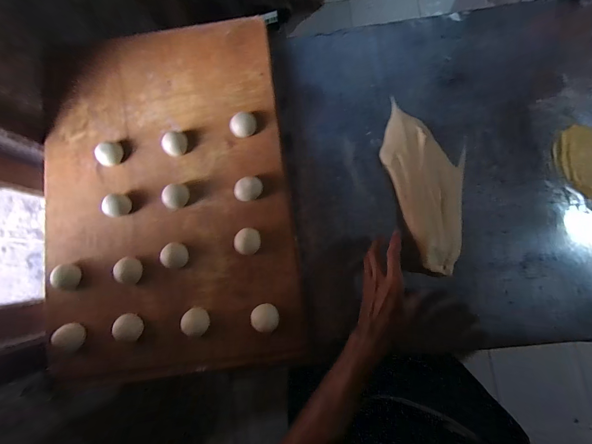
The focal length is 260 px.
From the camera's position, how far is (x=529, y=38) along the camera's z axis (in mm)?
488

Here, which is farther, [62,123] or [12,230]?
[12,230]

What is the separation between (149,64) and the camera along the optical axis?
20.16 inches

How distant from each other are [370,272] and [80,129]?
60.6 centimetres

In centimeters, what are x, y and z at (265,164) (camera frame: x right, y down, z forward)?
(-5.4, -10.3, 46.6)

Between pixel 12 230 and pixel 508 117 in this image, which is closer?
pixel 508 117

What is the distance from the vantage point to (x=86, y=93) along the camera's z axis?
518mm

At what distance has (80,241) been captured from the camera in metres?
0.458

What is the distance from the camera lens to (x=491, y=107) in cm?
48.3

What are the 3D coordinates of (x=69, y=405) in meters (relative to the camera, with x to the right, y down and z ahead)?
(-0.428, 0.346, 0.495)

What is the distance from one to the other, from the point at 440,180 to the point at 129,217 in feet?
1.839

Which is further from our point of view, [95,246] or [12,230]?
[12,230]

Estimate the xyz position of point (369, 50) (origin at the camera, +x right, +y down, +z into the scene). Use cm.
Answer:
(14.8, -34.4, 52.6)

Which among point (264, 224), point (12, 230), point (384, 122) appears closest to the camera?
point (264, 224)

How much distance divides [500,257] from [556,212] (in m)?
0.123

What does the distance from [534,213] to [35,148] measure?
3.041ft

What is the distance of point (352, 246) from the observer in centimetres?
47.0

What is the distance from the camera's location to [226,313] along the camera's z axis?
1.453 ft

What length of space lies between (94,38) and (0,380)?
812 mm

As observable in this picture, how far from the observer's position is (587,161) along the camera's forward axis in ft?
1.489

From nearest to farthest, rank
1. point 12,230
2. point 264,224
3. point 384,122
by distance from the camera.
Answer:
1. point 264,224
2. point 384,122
3. point 12,230

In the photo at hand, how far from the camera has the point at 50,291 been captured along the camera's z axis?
0.467 meters

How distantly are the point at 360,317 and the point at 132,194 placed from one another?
44.8 cm
